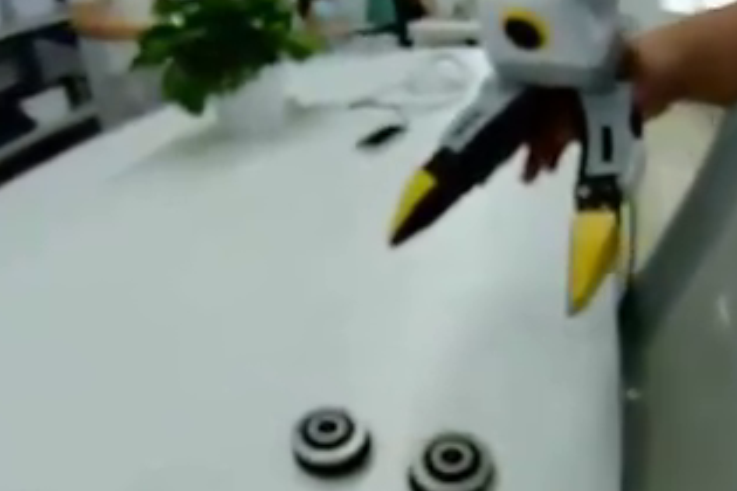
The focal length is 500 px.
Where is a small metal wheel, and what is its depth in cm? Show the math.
Pixel: (333, 443)
Opposite edges: (293, 441), (370, 441)
Apparent size = 370 - 293 = 77 px
Physical size ≈ 4.1 cm
Distance = focal length × physical size / apparent size = 500 × 4.1 / 77 = 26.6 cm
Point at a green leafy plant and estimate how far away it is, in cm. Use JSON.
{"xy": [214, 40], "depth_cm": 77.1}
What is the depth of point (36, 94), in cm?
226.9
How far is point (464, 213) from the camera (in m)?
0.494
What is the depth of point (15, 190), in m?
0.955
